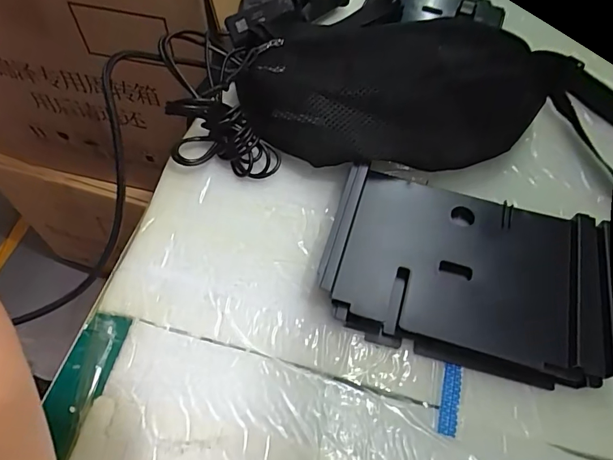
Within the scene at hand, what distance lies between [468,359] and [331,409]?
0.326 feet

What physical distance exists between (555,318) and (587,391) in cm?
5.3

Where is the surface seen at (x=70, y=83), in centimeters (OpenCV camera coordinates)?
(-30.1, -18.6, 55.7)

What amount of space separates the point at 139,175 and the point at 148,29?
0.299 metres

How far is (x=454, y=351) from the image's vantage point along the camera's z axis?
0.299 meters

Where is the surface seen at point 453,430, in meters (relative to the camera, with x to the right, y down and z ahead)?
(0.096, 0.130, 0.285)

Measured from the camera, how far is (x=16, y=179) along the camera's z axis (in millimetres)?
806

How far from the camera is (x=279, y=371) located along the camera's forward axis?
302 millimetres

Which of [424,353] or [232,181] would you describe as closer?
[424,353]

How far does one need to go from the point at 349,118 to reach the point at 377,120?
0.93 inches

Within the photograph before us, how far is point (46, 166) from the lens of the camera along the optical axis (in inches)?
29.77

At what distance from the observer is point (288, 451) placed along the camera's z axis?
277 millimetres

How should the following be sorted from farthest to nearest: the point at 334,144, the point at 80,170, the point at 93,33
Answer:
the point at 80,170, the point at 93,33, the point at 334,144

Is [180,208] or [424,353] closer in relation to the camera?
[424,353]

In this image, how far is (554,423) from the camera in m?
0.288

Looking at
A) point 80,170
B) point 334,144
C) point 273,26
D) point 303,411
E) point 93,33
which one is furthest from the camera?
point 80,170

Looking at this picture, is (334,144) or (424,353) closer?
(424,353)

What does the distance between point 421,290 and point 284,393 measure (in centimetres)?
12.0

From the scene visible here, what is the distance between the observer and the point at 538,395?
0.970 feet

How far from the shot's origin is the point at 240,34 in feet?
1.462

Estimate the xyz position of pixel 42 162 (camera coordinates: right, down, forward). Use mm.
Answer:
(-452, -115, 750)

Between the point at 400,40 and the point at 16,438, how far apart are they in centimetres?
36.7

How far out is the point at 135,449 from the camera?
10.83 inches
